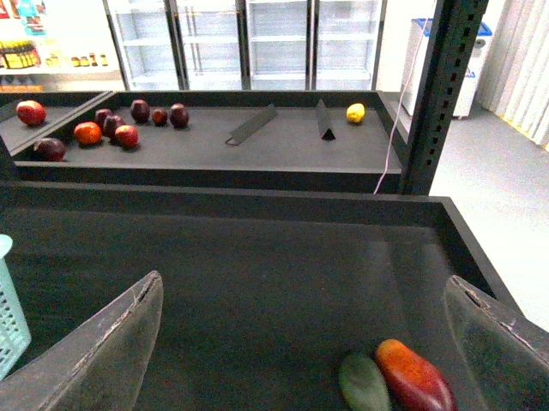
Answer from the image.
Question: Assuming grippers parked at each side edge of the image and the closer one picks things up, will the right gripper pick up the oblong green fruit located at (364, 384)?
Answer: Yes

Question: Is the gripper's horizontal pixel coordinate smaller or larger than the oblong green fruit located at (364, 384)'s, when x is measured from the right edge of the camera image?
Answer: Larger

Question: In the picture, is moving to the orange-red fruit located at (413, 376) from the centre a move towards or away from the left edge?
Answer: Away from

